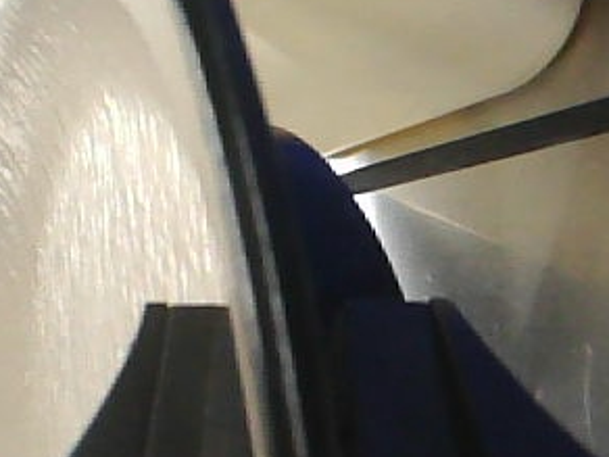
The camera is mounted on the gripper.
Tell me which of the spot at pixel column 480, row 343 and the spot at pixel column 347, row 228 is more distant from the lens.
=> the spot at pixel column 347, row 228
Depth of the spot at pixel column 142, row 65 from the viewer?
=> 161 millimetres
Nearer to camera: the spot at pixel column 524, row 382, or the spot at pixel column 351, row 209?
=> the spot at pixel column 351, row 209
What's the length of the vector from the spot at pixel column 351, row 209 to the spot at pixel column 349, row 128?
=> 337 millimetres
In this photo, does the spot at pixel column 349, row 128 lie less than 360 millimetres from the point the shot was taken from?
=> no
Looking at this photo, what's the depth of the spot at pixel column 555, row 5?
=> 408 millimetres
